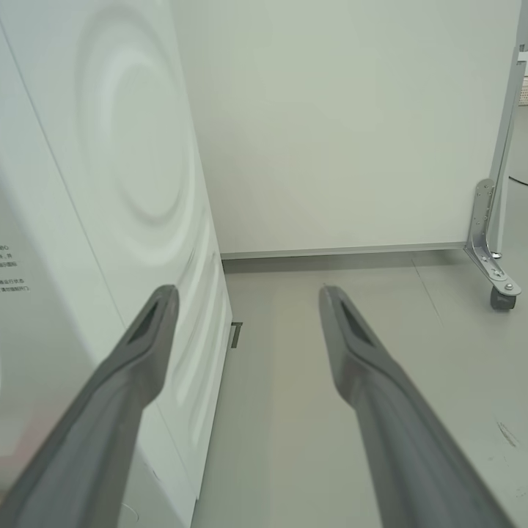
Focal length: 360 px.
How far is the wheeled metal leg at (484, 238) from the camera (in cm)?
80.9
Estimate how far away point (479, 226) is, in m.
0.833
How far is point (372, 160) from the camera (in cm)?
78.4
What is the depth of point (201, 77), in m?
0.733
